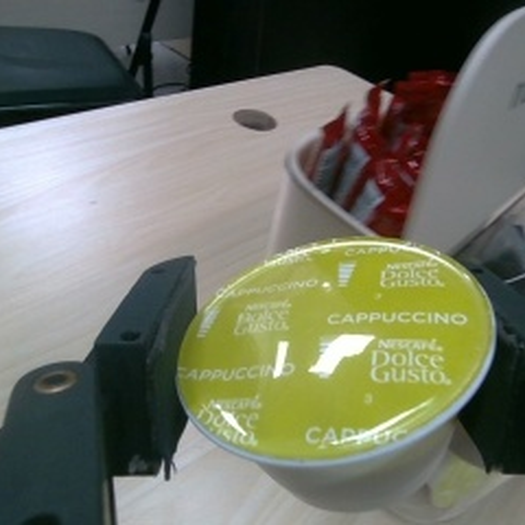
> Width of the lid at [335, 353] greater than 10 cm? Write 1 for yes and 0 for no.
0
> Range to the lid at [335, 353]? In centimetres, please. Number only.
7.5
